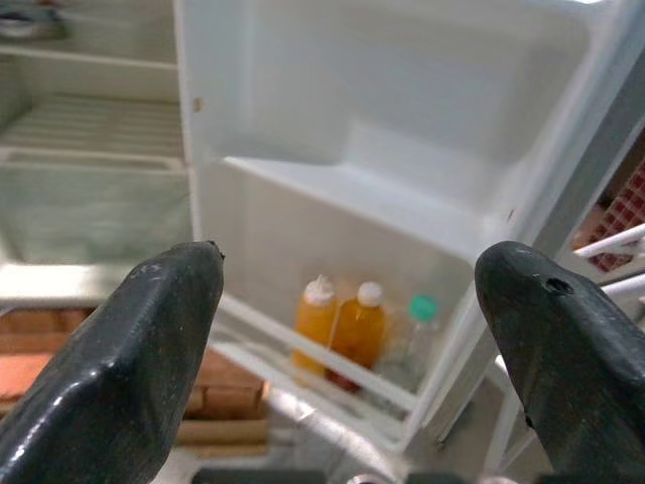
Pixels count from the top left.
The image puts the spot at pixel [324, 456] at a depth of 81.0 cm.
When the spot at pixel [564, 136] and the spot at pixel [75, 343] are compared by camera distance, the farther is the spot at pixel [564, 136].
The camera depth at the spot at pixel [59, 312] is 81.1 cm.
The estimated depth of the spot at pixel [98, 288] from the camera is 78.0 cm.
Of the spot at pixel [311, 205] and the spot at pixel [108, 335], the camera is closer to the spot at pixel [108, 335].
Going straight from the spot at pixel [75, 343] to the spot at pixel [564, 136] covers 33.7 cm.
